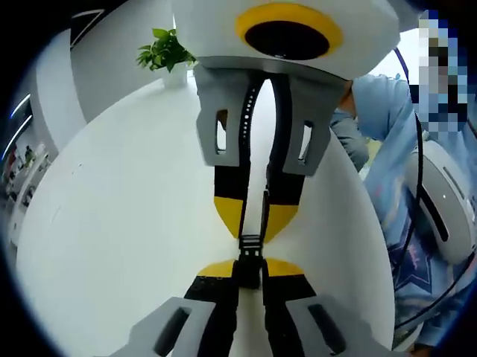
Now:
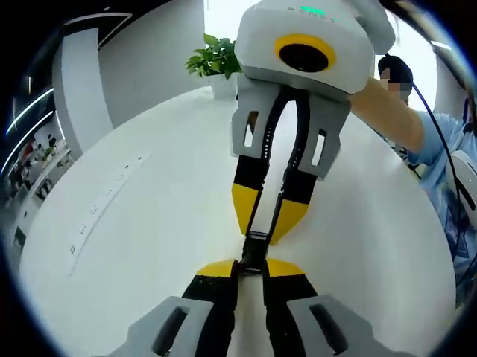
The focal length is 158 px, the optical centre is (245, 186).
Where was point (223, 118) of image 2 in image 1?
[151, 115]
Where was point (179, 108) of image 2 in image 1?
[130, 104]
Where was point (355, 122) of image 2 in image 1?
hidden
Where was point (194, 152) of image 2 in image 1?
[111, 158]
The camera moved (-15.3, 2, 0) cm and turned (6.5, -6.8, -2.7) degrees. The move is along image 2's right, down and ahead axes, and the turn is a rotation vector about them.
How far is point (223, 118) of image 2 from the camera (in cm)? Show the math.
Match in image 1: (151, 115)
Lens distortion: too large to triangulate
Depth by eye ≈ 41.4 cm
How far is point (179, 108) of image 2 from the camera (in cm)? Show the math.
Match in image 1: (130, 104)
Lens distortion: too large to triangulate
Depth by eye ≈ 64.0 cm
